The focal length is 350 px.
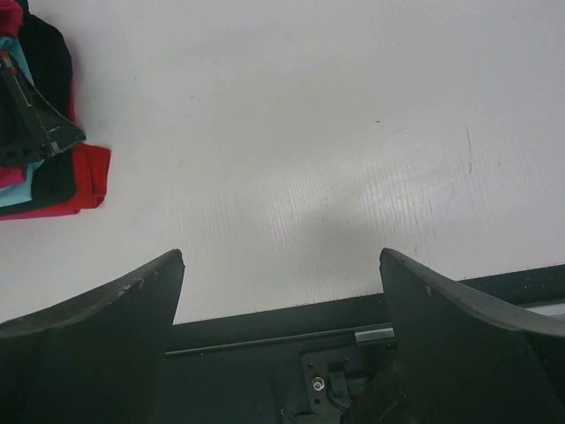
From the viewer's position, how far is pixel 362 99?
365mm

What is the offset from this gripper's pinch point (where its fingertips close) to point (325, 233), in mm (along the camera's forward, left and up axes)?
(226, -47, -1)

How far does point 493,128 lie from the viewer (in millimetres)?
344

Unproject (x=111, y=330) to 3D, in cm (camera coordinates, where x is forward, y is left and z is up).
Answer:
(8.8, 4.4, -2.9)

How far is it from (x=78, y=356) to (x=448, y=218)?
1.164 ft

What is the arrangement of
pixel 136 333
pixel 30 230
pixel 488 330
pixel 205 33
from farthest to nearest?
pixel 30 230 → pixel 205 33 → pixel 136 333 → pixel 488 330

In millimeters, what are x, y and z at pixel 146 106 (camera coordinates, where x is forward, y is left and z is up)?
(405, 163, 130)

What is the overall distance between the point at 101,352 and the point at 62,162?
0.360 m

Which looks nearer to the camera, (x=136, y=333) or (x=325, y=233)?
(x=136, y=333)

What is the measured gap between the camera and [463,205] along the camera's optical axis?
35.2 centimetres

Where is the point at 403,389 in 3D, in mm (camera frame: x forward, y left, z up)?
(244, -85, -123)

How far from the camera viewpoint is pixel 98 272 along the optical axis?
0.421m

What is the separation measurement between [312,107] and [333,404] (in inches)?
12.87

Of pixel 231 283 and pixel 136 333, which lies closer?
pixel 136 333

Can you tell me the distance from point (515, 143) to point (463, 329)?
1.107 feet

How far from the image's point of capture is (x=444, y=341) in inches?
3.58

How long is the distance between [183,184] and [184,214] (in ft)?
0.115

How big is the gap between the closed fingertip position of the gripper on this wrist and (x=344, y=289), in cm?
24.2

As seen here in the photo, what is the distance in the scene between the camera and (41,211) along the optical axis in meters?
0.377

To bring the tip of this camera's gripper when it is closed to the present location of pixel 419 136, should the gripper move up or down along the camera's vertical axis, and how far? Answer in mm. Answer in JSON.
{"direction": "up", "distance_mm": 101}

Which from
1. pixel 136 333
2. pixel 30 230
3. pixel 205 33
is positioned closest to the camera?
pixel 136 333

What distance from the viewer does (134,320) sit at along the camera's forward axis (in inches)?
3.98

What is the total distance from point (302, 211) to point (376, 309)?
0.436ft

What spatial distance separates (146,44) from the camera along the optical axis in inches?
15.85

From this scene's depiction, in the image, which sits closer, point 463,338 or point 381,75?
point 463,338

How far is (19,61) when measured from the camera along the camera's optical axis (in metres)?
0.338

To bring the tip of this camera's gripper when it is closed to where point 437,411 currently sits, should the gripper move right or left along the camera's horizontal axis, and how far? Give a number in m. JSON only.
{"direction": "right", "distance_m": 0.044}
